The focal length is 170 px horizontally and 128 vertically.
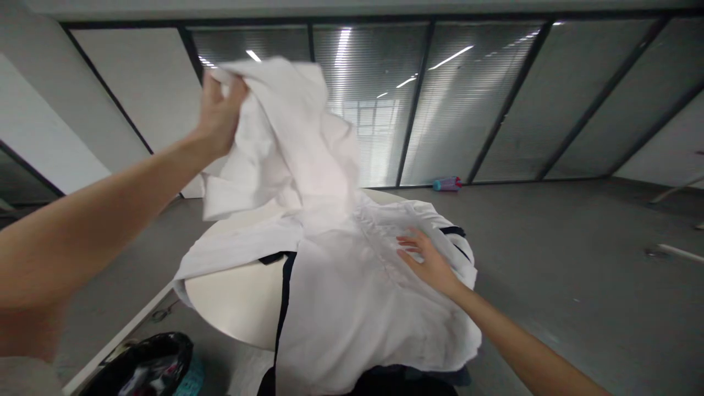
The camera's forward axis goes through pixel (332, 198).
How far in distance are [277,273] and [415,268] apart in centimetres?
31.1

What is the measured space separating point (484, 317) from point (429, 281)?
0.267 feet

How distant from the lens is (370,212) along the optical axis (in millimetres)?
622

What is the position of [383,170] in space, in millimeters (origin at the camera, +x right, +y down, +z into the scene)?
(1973, -1428, 6667)

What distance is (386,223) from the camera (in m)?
0.56

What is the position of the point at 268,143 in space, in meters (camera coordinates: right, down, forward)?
(-0.076, -0.088, 0.209)

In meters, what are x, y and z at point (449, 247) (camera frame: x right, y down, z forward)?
(0.297, 0.166, 0.438)

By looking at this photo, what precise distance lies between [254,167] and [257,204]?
0.185 ft

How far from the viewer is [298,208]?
300mm

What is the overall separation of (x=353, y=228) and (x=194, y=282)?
430 millimetres

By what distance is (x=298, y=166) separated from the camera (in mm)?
238

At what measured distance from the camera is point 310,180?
0.26 metres

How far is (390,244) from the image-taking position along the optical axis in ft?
1.56

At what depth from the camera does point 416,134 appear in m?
2.59

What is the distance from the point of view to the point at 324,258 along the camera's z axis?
1.399 feet

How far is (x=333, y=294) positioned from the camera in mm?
334

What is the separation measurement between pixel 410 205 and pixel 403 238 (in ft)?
1.05
